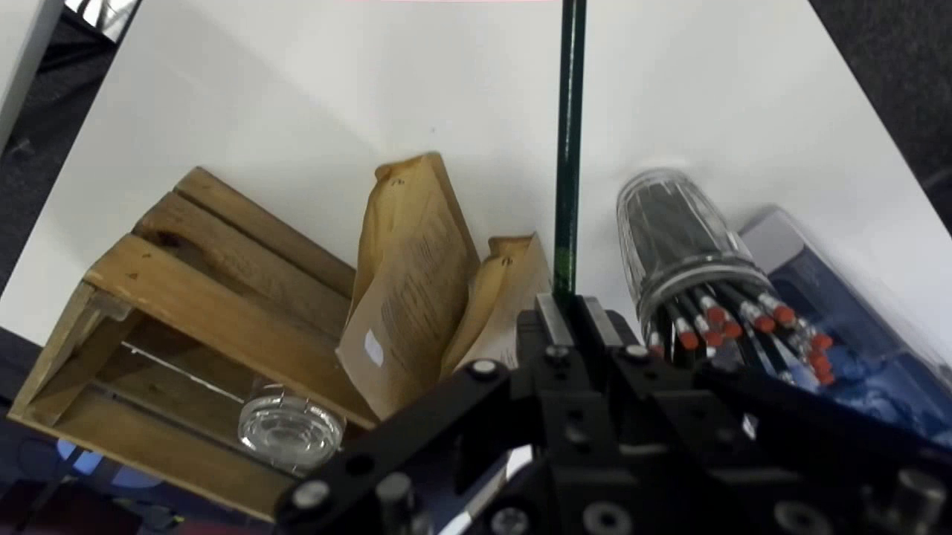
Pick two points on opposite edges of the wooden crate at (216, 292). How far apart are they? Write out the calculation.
Actual span ≈ 25.6 cm
Edges: (148, 472), (304, 237)
Span in the image = √((304 - 148)² + (472 - 237)²) = 282 px
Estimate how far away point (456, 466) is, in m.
0.105
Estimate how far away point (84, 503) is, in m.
1.853
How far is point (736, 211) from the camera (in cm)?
41.3
